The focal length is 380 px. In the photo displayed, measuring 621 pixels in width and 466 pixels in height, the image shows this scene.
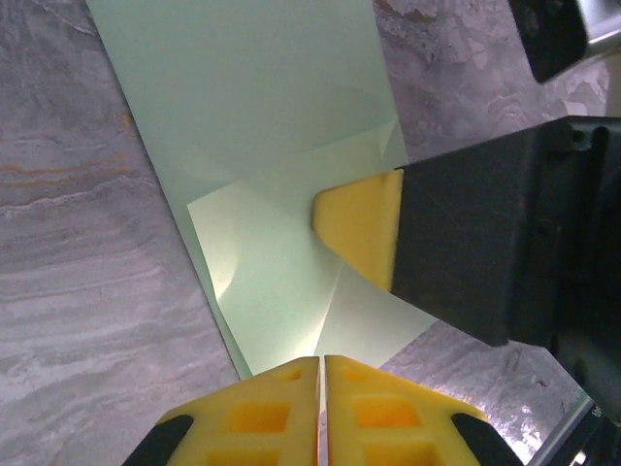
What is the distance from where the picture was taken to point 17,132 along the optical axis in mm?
90

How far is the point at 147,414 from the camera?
112 millimetres

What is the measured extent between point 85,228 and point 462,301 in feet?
0.34

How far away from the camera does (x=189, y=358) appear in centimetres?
11.8

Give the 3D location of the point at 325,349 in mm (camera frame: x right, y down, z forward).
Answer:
(4, 45, 147)

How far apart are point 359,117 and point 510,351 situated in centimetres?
16.9

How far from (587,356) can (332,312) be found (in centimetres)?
8.1

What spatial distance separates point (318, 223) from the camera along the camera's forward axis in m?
0.13

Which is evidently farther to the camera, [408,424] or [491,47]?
[491,47]

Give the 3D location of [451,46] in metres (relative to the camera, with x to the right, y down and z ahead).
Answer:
(0.062, -0.085, 0.172)

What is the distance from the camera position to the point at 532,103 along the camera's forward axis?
0.21 meters

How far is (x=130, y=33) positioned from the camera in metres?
0.10

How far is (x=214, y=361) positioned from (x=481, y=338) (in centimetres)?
8.1

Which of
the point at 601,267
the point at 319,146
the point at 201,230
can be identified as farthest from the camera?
the point at 319,146

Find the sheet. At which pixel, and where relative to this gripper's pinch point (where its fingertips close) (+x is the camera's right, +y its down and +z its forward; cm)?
[262,126], offset (-1.9, -7.0, 3.2)

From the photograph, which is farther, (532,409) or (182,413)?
(532,409)

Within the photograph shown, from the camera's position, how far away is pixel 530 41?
0.13m

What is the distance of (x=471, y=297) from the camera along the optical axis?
10.2cm
